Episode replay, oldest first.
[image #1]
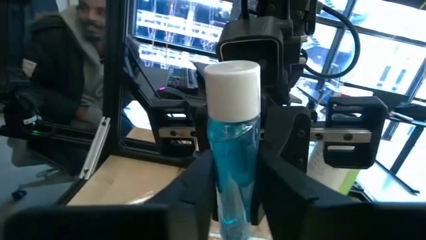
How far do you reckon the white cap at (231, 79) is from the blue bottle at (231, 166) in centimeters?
I get 3.7 centimeters.
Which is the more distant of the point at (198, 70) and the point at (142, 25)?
The more distant is the point at (142, 25).
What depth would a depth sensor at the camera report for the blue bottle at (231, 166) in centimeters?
It's roughly 9.3 centimeters from the lens.
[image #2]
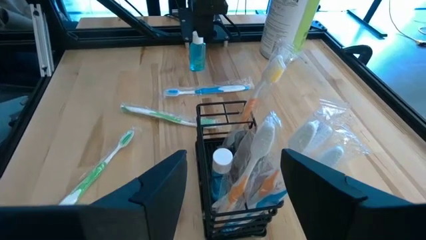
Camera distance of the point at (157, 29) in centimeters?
The camera is 58.0 centimeters from the point at (157, 29).
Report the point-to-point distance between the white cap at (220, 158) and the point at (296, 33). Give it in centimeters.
Around 39.8 centimeters.
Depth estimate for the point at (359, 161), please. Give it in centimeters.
The point at (359, 161) sits about 37.2 centimeters away.
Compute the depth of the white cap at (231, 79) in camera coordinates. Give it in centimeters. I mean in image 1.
Somewhere near 8.0 centimeters.
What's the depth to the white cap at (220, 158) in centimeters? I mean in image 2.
Estimated at 24.1 centimeters.
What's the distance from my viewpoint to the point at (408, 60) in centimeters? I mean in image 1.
The depth is 313.2 centimeters.
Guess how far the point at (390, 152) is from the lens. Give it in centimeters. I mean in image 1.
Roughly 301.7 centimeters from the viewpoint.
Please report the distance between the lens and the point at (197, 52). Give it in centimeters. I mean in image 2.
Approximately 47.7 centimeters.
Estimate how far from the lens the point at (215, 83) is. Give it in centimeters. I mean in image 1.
The depth is 8.3 centimeters.
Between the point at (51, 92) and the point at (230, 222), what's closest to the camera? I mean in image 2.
The point at (230, 222) is nearer the lens.
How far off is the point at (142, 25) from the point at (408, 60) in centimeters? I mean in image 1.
400.2 centimeters or so.
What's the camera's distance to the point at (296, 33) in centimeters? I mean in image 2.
The point at (296, 33) sits about 49.9 centimeters away.
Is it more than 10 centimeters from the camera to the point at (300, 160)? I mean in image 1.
yes
